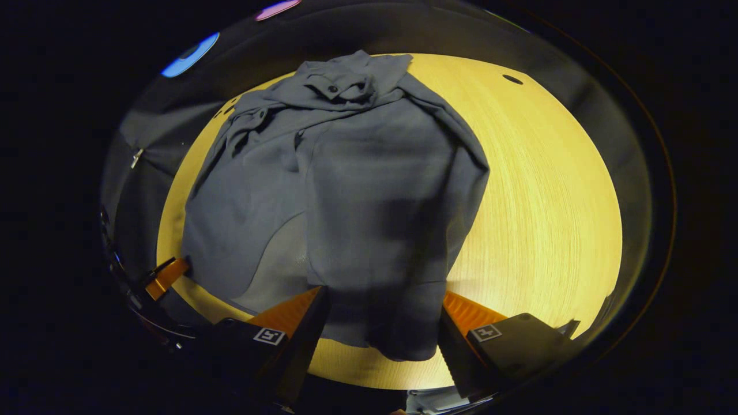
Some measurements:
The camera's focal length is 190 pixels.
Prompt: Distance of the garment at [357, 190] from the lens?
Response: 17.3 cm

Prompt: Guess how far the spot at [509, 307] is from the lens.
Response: 11.5 cm

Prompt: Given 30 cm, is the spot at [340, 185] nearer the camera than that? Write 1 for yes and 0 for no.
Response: 1

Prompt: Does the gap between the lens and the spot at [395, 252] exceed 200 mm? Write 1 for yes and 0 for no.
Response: 0

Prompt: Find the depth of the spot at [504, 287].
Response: 12.5 cm

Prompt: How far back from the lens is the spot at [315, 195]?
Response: 16.1 cm

